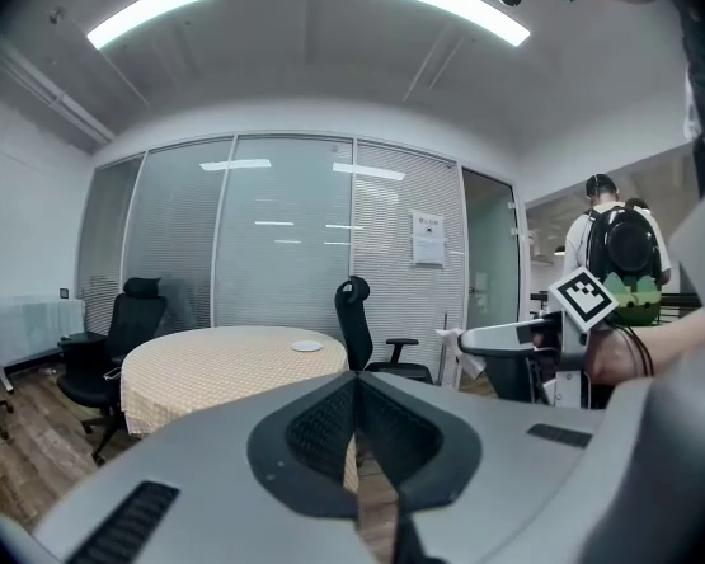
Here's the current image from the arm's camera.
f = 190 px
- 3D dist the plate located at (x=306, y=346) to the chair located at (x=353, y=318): 38 cm
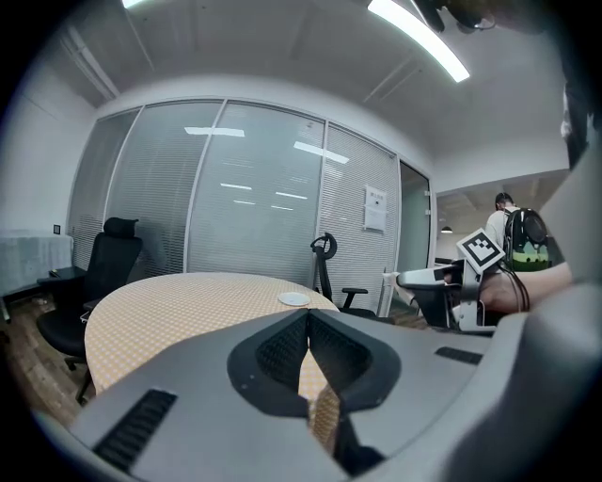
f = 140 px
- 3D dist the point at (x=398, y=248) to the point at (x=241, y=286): 173 cm
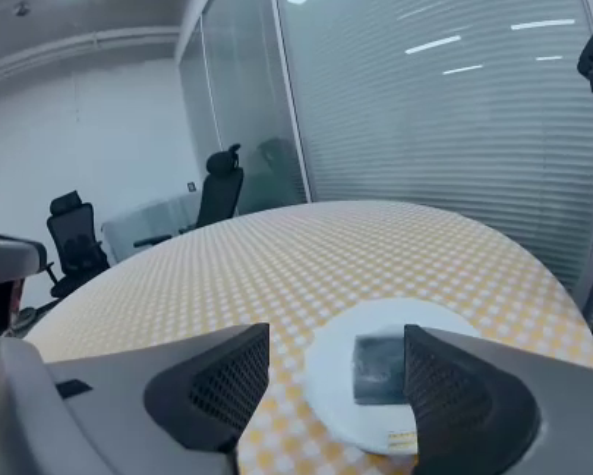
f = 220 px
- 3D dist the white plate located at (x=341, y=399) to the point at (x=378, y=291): 14 cm
